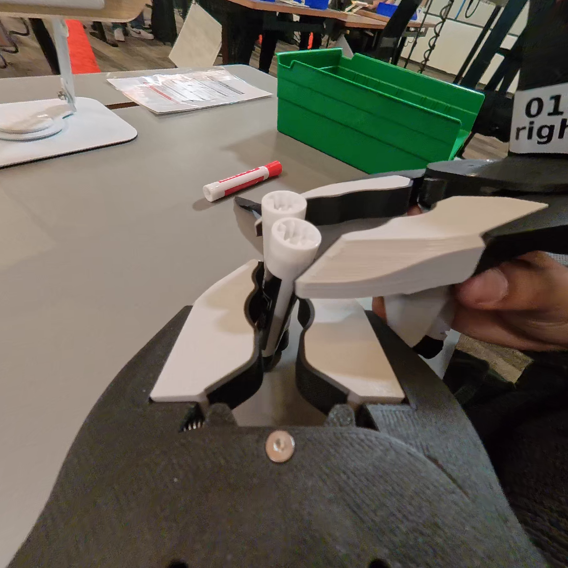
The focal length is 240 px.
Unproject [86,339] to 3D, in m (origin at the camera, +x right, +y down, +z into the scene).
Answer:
(-0.140, 0.040, 0.169)

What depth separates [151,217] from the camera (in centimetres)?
25.3

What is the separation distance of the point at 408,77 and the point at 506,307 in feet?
1.707

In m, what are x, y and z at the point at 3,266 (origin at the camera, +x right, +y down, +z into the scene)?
(-0.227, -0.014, 0.193)

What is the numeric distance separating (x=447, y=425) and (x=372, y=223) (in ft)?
0.362

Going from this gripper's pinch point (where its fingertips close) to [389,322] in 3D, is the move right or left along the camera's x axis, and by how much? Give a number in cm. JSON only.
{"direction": "right", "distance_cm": 4.5}

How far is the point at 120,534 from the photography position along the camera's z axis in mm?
39

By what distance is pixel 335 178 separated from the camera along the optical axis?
0.361 m

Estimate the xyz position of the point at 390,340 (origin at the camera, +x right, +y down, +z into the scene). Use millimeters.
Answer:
(36, 19, 80)

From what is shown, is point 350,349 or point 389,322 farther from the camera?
point 389,322

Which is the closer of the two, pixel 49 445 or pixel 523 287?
pixel 523 287

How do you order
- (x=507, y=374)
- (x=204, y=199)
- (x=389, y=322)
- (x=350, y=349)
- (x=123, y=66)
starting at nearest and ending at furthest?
(x=350, y=349) < (x=389, y=322) < (x=204, y=199) < (x=507, y=374) < (x=123, y=66)

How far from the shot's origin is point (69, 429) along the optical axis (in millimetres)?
137

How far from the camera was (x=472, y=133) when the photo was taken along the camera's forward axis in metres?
1.613

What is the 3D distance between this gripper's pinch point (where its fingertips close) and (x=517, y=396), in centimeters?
22.8

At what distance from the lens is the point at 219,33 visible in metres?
1.902

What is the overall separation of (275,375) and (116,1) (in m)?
0.411

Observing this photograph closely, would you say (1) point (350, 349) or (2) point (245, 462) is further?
(1) point (350, 349)

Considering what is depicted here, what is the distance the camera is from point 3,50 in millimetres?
2349

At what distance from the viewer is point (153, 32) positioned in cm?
341.7

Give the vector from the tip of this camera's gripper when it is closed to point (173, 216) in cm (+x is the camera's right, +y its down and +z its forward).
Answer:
(-11.8, -6.4, 11.4)

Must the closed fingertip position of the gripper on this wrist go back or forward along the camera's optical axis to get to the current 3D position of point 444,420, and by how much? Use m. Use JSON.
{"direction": "back", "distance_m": 0.086}

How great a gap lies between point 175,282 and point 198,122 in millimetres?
346

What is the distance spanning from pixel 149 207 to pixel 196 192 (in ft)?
0.186

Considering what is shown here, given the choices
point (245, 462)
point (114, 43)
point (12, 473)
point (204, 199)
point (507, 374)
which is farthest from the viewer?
point (114, 43)

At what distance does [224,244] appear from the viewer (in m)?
0.245

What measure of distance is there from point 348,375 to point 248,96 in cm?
63.9
